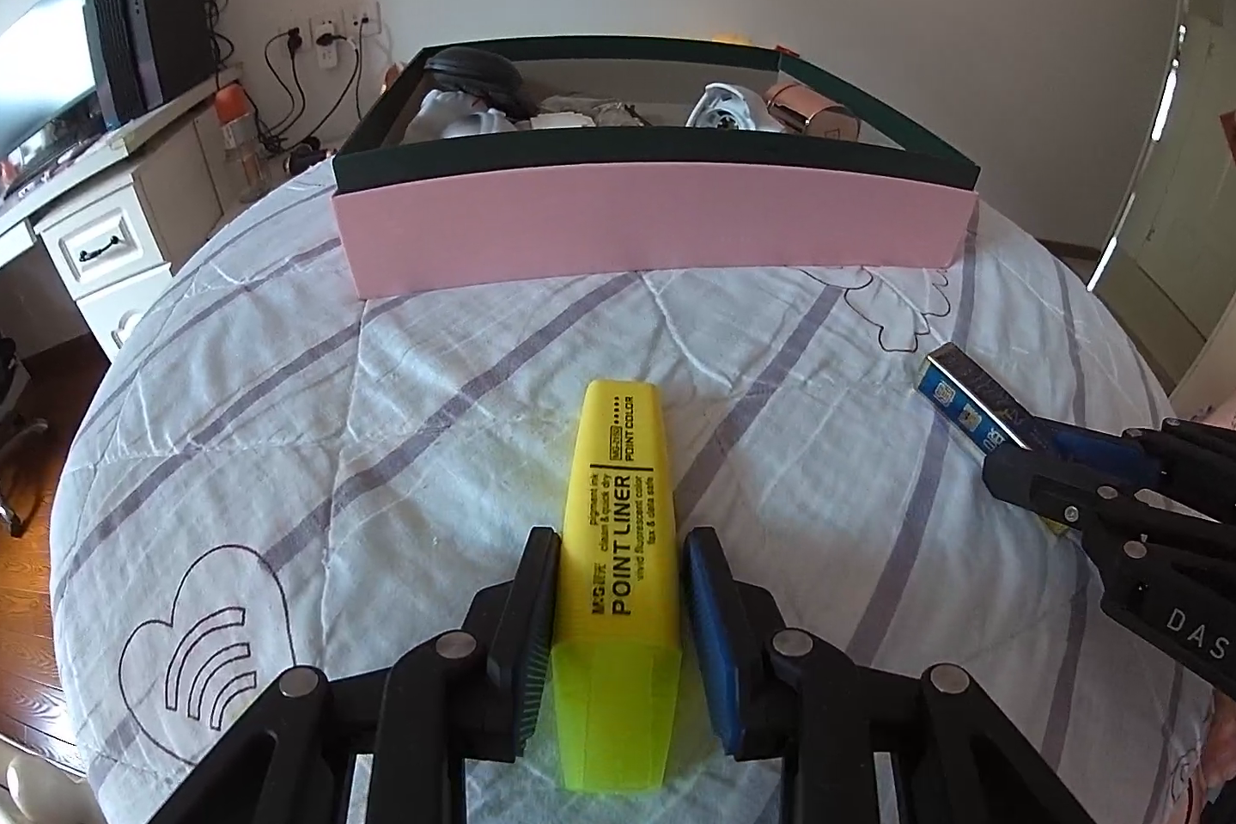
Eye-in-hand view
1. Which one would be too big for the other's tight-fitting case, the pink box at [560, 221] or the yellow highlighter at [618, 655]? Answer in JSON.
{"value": "the pink box"}
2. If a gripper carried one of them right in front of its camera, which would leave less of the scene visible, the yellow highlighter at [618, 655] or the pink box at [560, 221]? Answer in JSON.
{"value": "the pink box"}
